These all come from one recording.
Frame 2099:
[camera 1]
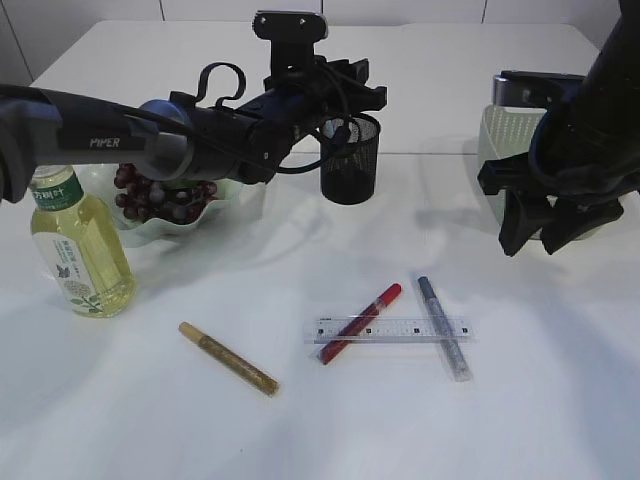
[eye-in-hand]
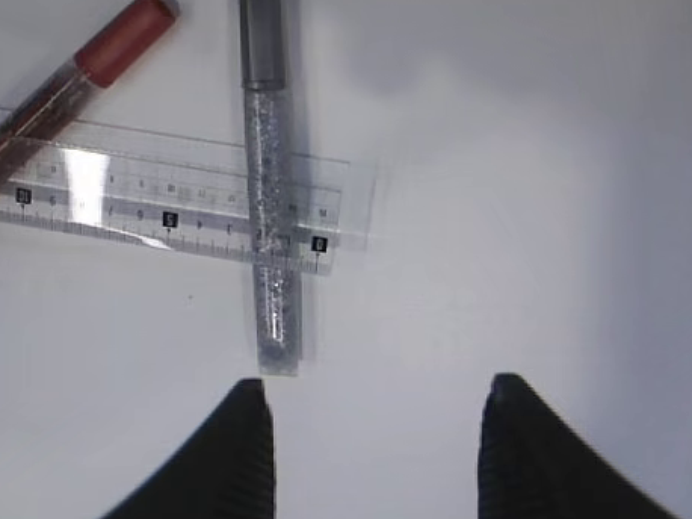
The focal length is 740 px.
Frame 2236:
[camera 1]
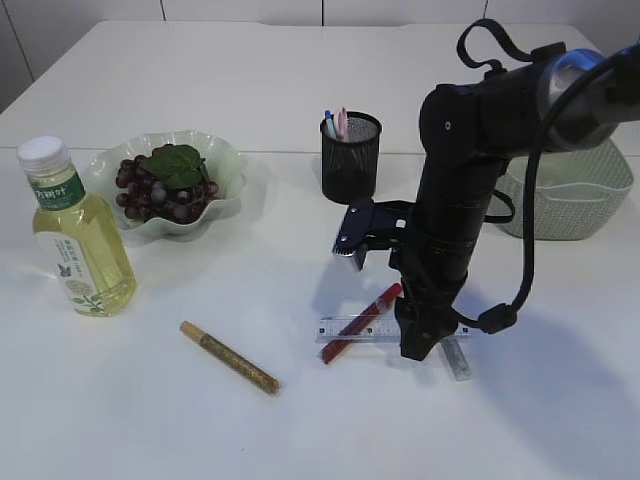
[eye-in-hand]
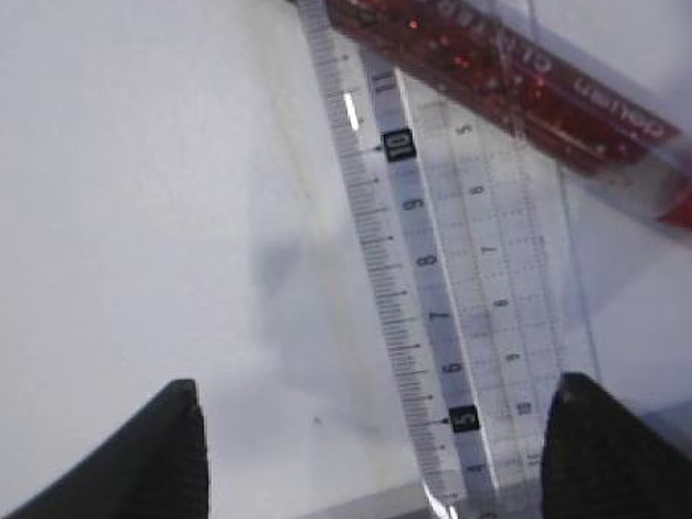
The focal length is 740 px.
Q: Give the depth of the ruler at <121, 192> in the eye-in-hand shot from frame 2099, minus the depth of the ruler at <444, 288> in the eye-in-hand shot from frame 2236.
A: 11.6 cm.
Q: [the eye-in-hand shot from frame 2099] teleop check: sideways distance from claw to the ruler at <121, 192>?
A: 7.9 cm left.
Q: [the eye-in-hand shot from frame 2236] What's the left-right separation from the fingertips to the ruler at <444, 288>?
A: 1.3 cm right.
